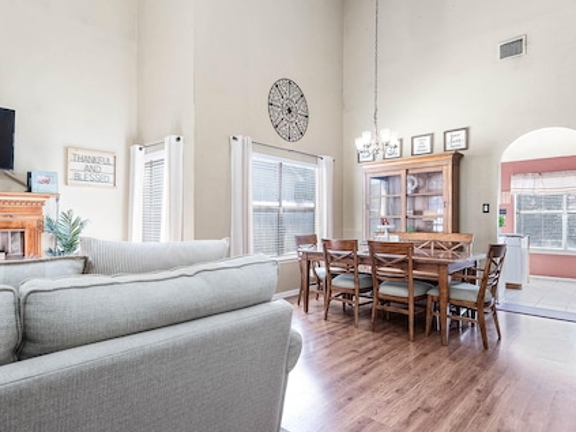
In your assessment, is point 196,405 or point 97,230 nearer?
point 196,405

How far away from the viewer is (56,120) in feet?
13.4

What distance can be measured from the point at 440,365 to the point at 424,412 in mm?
742

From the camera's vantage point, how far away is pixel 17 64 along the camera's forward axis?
377cm

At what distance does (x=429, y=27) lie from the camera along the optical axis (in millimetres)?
5300

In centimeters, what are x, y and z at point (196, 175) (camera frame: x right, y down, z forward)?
(-102, -45, 393)

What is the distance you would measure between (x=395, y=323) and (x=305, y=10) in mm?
4506

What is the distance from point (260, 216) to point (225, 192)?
775 millimetres

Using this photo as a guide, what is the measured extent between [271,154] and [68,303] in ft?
13.5

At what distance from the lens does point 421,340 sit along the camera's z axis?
3.32 metres

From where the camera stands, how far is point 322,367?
2.68m

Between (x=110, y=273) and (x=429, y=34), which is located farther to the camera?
(x=429, y=34)

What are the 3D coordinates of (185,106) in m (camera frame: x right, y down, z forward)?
(-1.16, -1.22, 4.01)

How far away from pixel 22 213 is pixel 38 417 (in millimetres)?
3610

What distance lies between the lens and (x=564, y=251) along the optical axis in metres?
6.77

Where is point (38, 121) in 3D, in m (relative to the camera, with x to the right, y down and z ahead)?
(-2.84, -1.07, 3.92)

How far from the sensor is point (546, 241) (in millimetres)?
7045

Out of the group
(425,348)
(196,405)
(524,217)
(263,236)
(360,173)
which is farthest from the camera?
(524,217)

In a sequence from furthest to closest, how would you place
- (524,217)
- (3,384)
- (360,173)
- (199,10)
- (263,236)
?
(524,217) > (360,173) > (263,236) > (199,10) > (3,384)

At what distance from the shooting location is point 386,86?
5682 millimetres

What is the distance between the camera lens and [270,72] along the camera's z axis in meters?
4.85

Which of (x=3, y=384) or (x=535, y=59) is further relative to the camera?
(x=535, y=59)

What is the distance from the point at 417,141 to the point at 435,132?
0.80 ft
